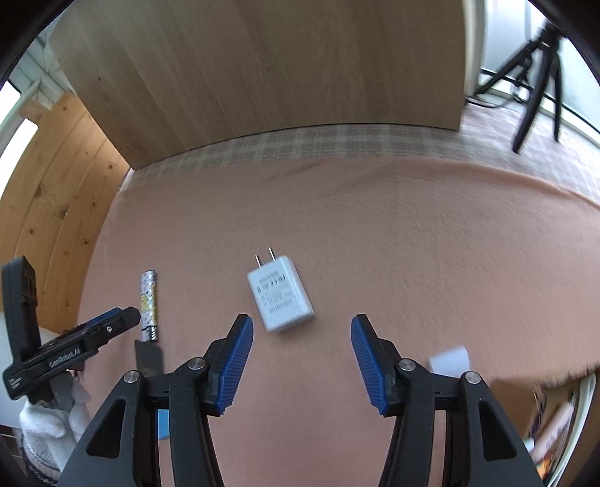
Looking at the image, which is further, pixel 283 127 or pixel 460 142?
pixel 283 127

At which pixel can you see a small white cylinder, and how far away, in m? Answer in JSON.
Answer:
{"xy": [450, 359], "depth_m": 0.115}

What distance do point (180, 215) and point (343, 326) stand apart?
0.21m

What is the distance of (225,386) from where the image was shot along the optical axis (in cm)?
6.3

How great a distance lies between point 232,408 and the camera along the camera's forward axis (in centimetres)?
15.1

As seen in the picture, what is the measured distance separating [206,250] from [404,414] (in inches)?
8.12

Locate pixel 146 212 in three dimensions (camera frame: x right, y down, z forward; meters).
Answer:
(-0.218, -0.065, 0.269)

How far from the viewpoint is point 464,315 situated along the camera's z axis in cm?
12.8

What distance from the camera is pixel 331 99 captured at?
0.654 ft

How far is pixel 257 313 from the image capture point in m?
0.17

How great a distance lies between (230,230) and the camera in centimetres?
20.8

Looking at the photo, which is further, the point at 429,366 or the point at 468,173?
the point at 468,173

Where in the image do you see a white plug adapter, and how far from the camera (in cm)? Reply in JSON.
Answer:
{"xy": [280, 294], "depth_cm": 14.9}

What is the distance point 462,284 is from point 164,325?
262mm

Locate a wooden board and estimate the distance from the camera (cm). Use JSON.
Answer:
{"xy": [262, 67], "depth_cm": 17.5}

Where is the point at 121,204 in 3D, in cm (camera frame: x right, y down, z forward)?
(-32.2, -9.7, 31.3)

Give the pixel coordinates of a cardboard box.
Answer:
[517,390]

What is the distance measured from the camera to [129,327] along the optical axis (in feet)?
0.49

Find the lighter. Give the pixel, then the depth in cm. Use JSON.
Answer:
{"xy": [149, 299], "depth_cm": 19.9}

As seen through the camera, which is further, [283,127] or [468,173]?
[283,127]

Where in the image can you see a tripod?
(542, 82)

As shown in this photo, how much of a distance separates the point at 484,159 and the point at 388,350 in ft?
0.69

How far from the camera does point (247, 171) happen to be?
0.23 m
